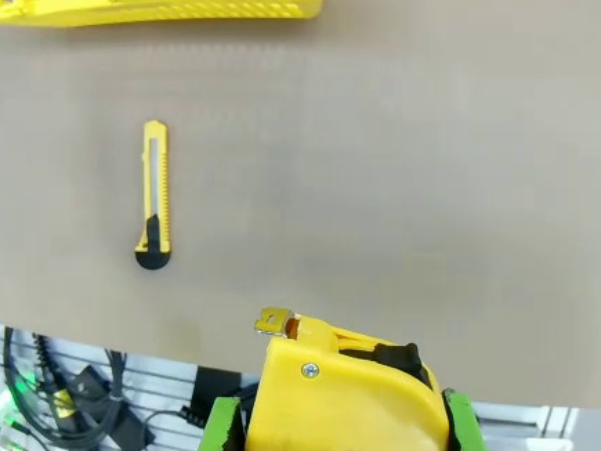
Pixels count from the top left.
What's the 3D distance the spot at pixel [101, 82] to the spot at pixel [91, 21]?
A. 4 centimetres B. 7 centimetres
B
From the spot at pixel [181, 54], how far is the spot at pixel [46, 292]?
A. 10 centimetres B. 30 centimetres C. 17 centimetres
B
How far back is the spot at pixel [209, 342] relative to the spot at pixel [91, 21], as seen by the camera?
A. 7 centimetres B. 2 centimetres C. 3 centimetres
A
